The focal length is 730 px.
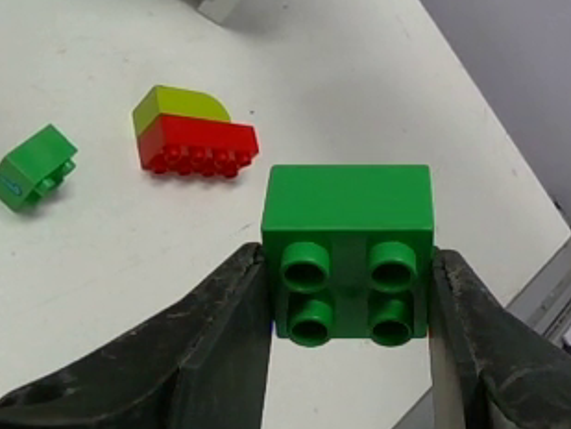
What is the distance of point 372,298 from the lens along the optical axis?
0.14 m

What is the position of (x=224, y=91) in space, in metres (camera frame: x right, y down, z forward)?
(-0.041, -0.084, 0.501)

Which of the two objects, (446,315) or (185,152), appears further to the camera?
(185,152)

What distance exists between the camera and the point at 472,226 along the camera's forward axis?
59.8 cm

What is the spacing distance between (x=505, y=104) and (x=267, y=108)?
1.111 feet

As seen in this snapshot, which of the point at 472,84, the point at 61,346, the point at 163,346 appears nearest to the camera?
the point at 163,346

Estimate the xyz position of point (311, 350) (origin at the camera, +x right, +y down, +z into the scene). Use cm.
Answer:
(1.7, 8.3, 45.0)

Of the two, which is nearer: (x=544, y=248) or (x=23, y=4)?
(x=23, y=4)

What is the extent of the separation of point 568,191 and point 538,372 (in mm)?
709

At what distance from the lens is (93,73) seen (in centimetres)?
44.7

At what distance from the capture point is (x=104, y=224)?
1.337 ft

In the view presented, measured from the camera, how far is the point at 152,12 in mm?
495

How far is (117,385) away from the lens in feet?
0.27

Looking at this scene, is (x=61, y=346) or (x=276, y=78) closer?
(x=61, y=346)

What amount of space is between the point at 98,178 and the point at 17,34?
0.10 meters

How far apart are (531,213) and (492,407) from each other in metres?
0.63

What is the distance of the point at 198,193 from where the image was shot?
17.80 inches

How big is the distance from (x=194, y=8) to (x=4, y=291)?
0.25 m

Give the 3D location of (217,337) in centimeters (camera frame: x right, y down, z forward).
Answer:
(-0.9, 1.6, 9.8)

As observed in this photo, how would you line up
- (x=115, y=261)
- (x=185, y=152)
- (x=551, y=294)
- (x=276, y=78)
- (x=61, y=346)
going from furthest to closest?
(x=551, y=294) → (x=276, y=78) → (x=185, y=152) → (x=115, y=261) → (x=61, y=346)

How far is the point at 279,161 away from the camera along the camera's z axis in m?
0.50

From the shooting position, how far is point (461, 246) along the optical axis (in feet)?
1.89

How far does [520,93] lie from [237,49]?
13.67 inches
